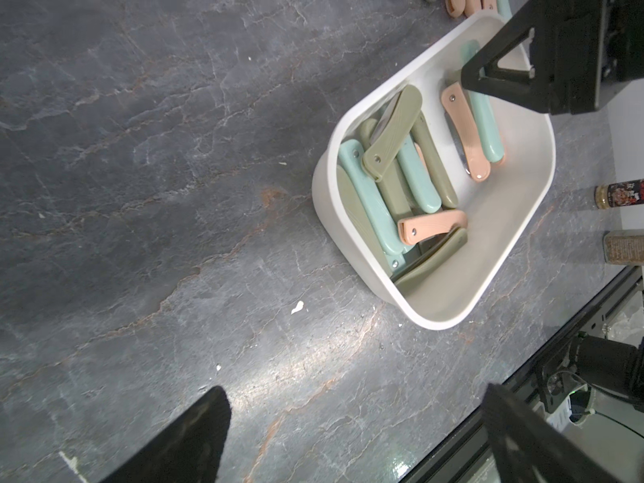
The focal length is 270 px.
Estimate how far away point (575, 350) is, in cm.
38.7
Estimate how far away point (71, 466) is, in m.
0.150
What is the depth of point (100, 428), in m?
0.155
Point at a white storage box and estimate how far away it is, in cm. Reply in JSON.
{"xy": [501, 202], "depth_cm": 28.7}
